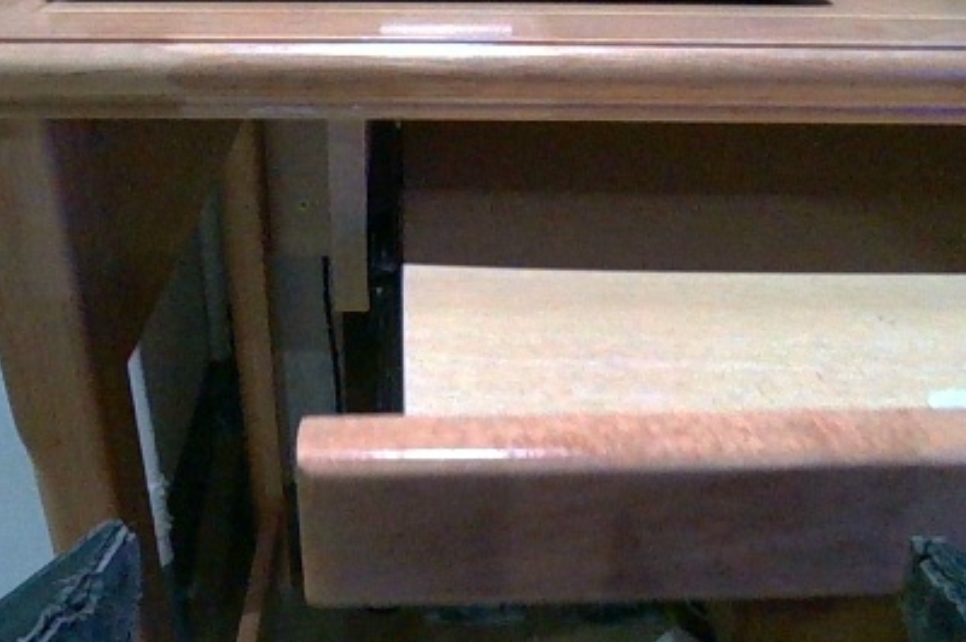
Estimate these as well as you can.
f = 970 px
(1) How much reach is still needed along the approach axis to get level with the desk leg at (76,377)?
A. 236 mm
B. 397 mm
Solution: A. 236 mm
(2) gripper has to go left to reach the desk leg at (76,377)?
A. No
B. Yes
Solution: B. Yes
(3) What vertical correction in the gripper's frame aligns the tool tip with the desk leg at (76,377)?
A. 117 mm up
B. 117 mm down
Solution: B. 117 mm down
